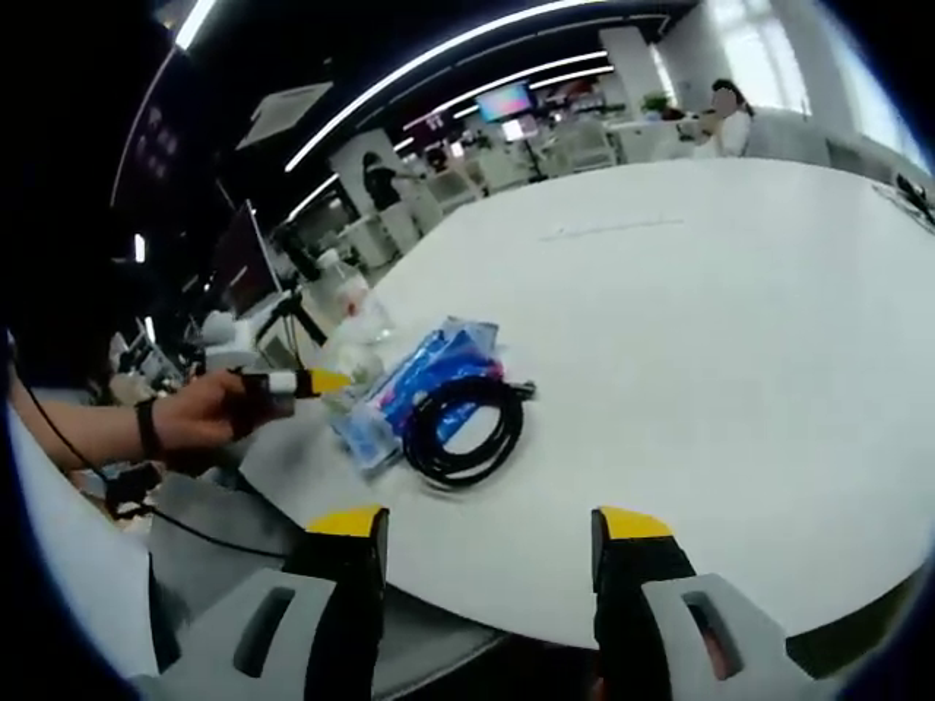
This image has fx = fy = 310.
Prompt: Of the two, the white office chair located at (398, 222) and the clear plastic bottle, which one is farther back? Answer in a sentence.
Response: Out of the white office chair located at (398, 222) and the clear plastic bottle, the one further from the camera is the white office chair.

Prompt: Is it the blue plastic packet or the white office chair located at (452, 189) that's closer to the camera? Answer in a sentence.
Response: Of the blue plastic packet and the white office chair located at (452, 189), nearest the camera position is the blue plastic packet.

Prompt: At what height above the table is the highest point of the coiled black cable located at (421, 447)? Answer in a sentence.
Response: Measured up from the table, the highest point of the coiled black cable located at (421, 447) is at 2.8 centimetres.

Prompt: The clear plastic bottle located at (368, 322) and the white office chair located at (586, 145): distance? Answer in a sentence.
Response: distance from the clear plastic bottle located at (368, 322) to the white office chair located at (586, 145) is roughly 305.3 centimetres

